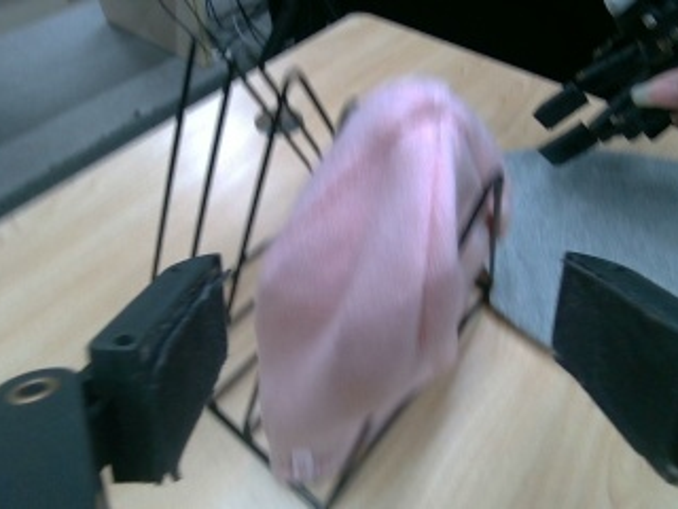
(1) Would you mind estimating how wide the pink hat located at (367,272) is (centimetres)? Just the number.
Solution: 7.0
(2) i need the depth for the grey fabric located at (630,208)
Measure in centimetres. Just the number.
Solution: 39.4
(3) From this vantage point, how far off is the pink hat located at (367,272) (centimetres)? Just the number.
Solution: 14.9
